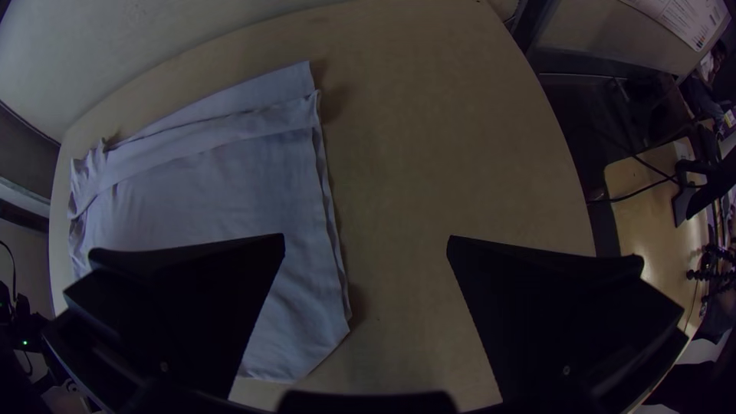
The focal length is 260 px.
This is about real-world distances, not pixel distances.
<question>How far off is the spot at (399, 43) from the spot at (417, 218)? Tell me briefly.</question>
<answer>245 mm or so.</answer>
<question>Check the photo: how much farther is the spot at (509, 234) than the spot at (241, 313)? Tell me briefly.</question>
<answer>by 184 mm</answer>
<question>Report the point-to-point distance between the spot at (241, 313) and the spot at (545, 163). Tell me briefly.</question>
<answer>Best guess: 340 mm.</answer>
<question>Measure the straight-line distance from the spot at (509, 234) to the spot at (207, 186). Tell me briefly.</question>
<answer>About 362 mm.</answer>
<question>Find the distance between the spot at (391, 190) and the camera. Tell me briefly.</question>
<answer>It's 277 mm away.</answer>
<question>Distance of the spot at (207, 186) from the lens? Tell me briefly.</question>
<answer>Roughly 289 mm from the viewpoint.</answer>
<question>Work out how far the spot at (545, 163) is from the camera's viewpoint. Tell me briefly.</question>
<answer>About 275 mm.</answer>
